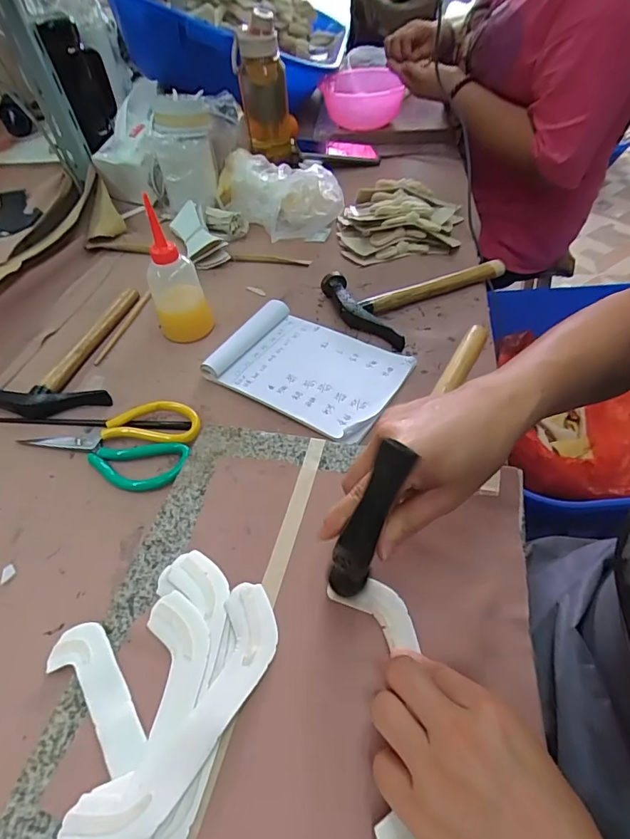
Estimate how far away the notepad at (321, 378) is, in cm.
52.4
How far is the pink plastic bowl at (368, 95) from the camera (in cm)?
102.5
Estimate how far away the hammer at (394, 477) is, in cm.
31.9
